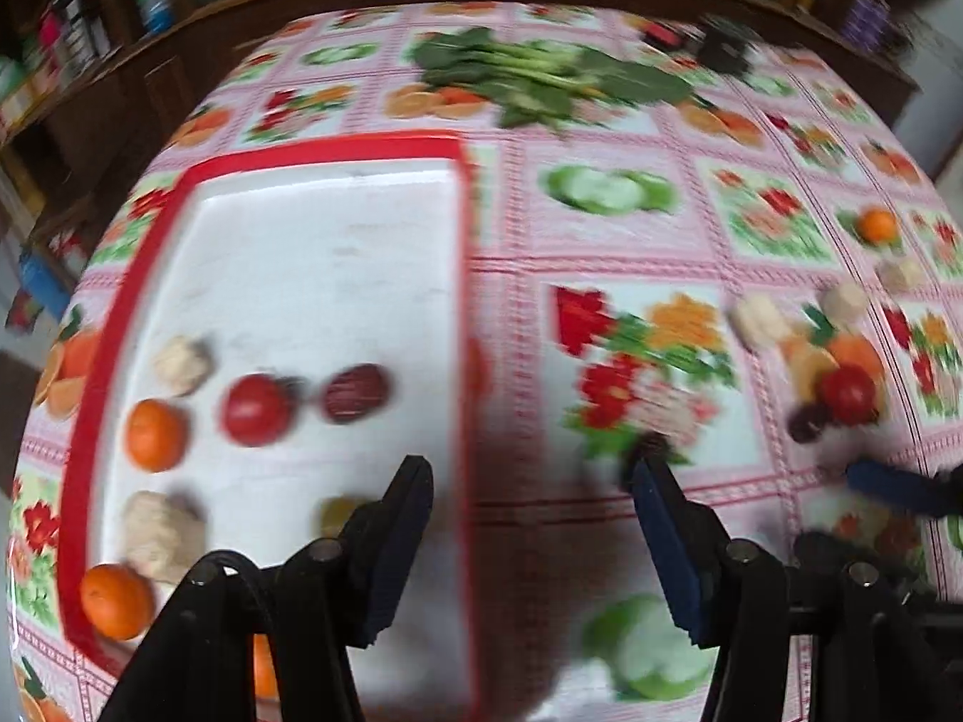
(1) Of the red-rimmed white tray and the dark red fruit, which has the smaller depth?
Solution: dark red fruit
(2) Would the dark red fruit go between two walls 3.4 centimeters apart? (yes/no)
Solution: Yes.
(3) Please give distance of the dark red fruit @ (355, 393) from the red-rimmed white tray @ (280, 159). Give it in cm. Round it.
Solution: 18
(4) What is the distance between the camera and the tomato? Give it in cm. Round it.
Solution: 15
